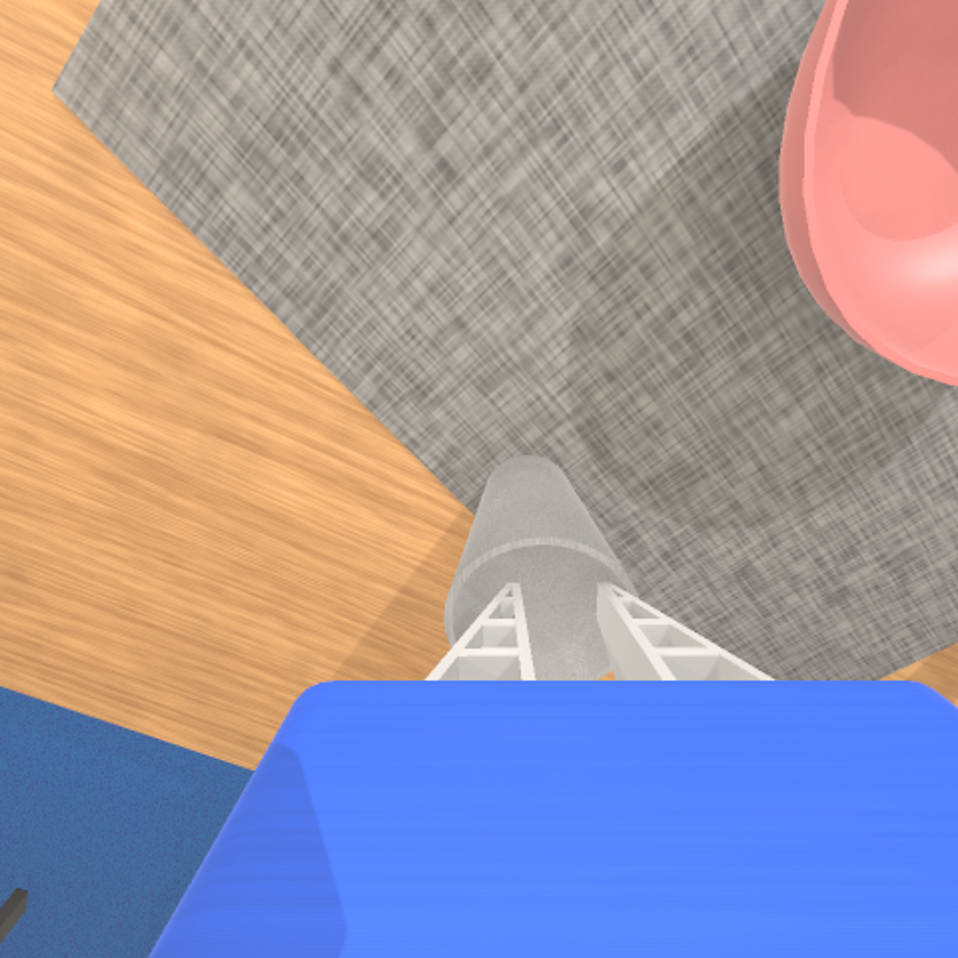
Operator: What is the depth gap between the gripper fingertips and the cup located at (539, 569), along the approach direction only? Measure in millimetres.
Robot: approx. 71 mm
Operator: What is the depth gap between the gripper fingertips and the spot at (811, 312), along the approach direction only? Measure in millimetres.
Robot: approx. 93 mm
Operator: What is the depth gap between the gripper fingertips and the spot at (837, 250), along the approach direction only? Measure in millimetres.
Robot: approx. 81 mm
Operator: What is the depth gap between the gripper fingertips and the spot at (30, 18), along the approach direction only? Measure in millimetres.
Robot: approx. 88 mm
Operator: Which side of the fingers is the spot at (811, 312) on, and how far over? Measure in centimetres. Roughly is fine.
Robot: right by 14 cm
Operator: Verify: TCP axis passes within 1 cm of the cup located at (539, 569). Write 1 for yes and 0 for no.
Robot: 0
